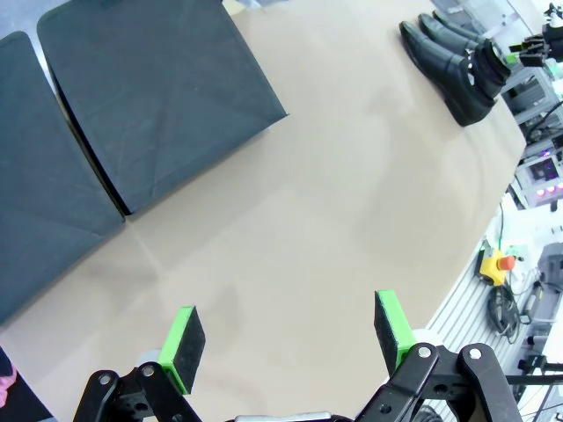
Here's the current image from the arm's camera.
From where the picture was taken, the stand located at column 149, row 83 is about 29.0 cm away.
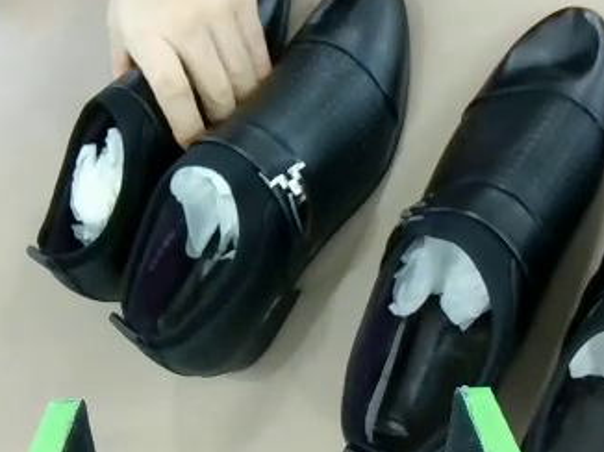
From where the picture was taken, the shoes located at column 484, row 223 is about 28.9 cm away.
